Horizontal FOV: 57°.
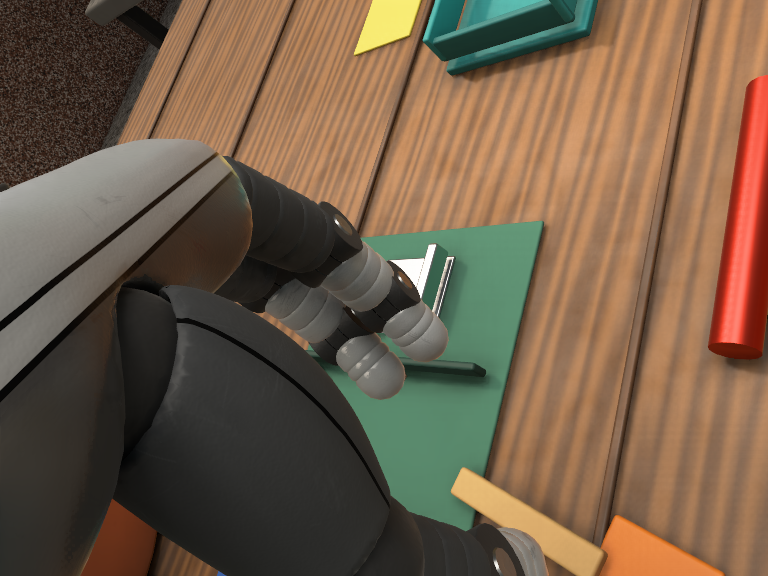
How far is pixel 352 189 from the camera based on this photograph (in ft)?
1.898

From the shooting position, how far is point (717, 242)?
350mm

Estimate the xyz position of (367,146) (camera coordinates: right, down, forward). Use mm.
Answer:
(-14, -119, 590)

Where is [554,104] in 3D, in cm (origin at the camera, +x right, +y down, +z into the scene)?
(11.3, -12.1, 46.5)

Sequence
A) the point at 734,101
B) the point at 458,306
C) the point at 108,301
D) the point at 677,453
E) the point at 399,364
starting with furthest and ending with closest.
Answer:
the point at 458,306, the point at 734,101, the point at 677,453, the point at 399,364, the point at 108,301

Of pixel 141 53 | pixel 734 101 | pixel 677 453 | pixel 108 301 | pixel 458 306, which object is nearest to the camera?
pixel 108 301

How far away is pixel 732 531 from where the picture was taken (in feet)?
0.960

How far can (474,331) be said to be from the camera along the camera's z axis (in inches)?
16.65

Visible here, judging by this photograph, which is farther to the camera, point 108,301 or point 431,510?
point 431,510

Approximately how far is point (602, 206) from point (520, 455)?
5.87 inches

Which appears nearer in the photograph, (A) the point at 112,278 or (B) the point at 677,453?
(A) the point at 112,278

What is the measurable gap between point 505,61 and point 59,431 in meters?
0.500

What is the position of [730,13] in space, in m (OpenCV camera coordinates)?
(0.198, -0.157, 0.402)

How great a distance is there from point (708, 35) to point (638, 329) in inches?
7.25

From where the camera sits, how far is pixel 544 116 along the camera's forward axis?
46.6cm

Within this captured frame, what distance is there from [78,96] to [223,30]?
10.926 feet

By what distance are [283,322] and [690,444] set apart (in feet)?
0.710

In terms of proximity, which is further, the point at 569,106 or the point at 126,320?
the point at 569,106

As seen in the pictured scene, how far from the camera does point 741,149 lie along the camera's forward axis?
0.340 metres

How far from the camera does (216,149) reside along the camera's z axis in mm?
787

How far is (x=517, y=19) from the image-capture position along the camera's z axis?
1.556ft

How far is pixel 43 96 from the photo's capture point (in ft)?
12.168

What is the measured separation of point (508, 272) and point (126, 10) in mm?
1812
